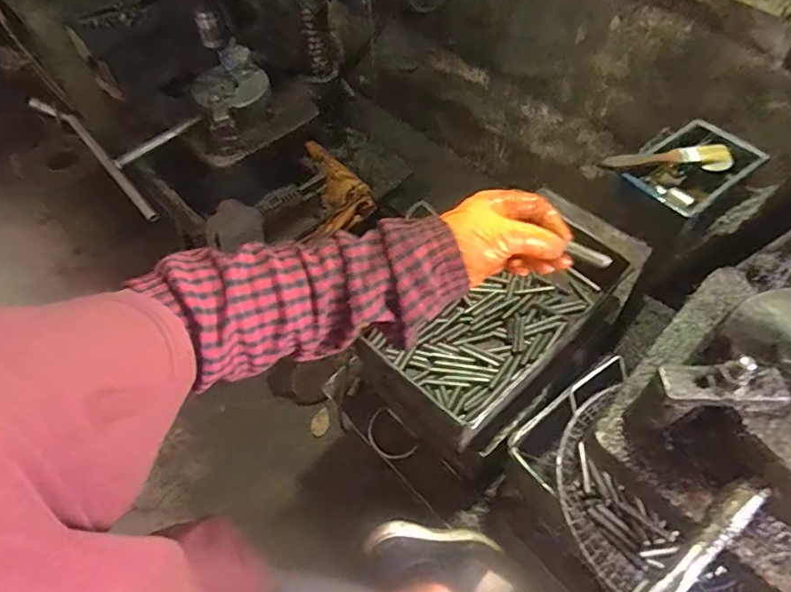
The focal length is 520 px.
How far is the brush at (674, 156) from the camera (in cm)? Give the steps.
Edge pixels: (600, 161), (733, 161)
Physical size across the view ~ 15.6 cm
Apparent size = 733 - 600 = 133 px
Depth = focal length * physical size / apparent size = 520 * 15.6 / 133 = 61.0 cm
